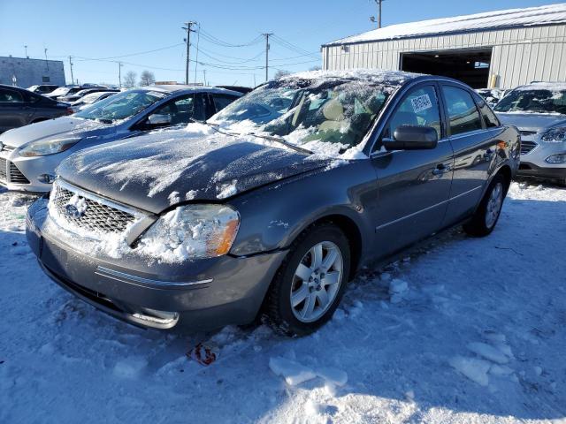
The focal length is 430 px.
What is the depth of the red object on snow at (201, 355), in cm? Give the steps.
Opposite edges: (194, 346), (212, 363)
True span ≈ 13.8 cm
Apparent span = √((212 − 194)² + (363 − 346)²) = 25 px
Distance from the camera = focal length × true span / apparent span = 430 × 13.8 / 25 = 237.4 cm
